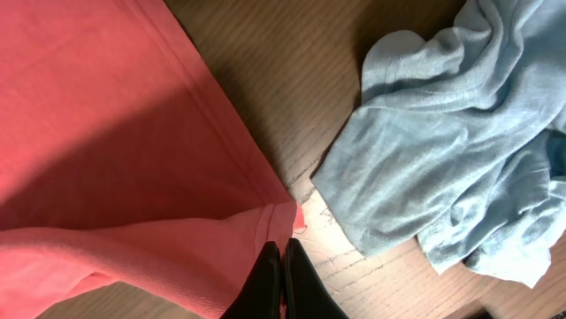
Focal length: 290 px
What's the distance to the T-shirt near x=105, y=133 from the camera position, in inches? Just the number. 7.2
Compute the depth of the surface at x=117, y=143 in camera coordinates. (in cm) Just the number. 18.6
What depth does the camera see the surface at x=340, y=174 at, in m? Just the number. 0.203
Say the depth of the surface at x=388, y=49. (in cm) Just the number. 15.7
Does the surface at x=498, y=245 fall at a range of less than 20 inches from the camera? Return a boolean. true
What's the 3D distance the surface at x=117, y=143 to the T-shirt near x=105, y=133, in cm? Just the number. 0.9
